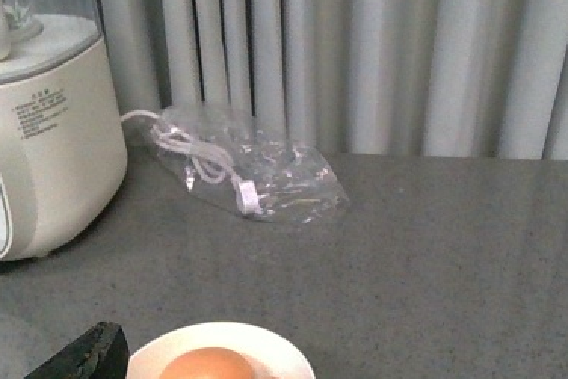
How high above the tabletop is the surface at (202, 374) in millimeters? Roughly 39 mm
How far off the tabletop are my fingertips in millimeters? Roughly 236 mm
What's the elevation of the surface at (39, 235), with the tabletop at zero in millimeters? Roughly 38 mm
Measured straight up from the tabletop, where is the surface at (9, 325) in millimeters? Roughly 0 mm
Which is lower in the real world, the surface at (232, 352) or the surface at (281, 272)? The surface at (281, 272)
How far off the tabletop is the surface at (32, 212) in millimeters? Roughly 62 mm
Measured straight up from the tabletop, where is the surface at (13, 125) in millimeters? Roughly 135 mm
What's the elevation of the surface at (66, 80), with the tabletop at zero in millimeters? Roughly 151 mm
